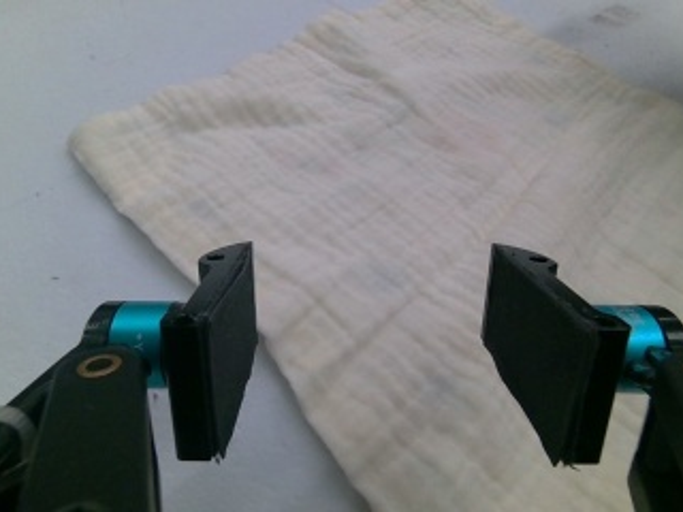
Between the cloth at pixel <430, 203> and the spot at pixel <291, 374>, the object deeper in the scene is the cloth at pixel <430, 203>.
The distance from the spot at pixel <494, 225> to the spot at pixel <20, 329> is 188 mm.
The depth at the spot at pixel <494, 225> is 209 mm.
